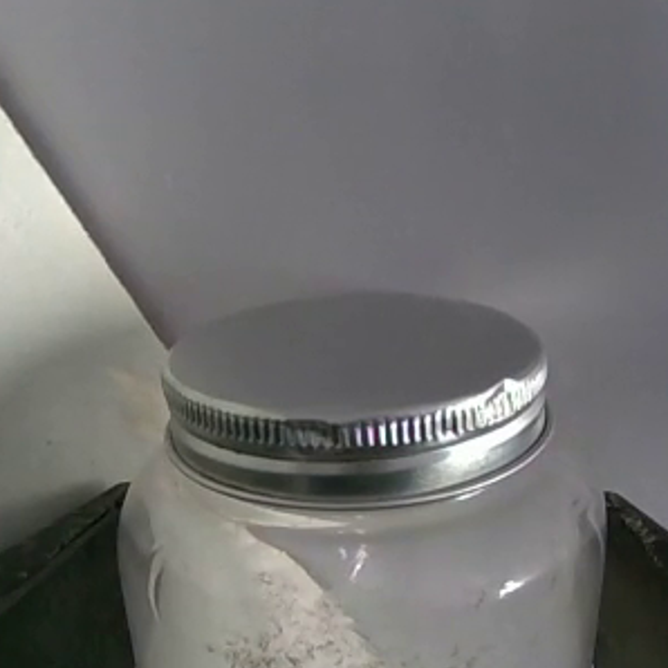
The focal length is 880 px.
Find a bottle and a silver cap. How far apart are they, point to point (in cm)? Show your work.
Bottle: pixel (362, 541), depth ≈ 10.1 cm
Silver cap: pixel (357, 400), depth ≈ 10.2 cm
Difference in the image plane ≈ 1.6 cm
Depth difference = 10.2 − 10.1 = 0.1 cm
Distance = √(difference in the image plane² + depth difference²) = √(1.6² + 0.1²) = 1.6 cm
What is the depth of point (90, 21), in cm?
11.5
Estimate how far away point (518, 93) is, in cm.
11.1
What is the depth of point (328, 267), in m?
0.137
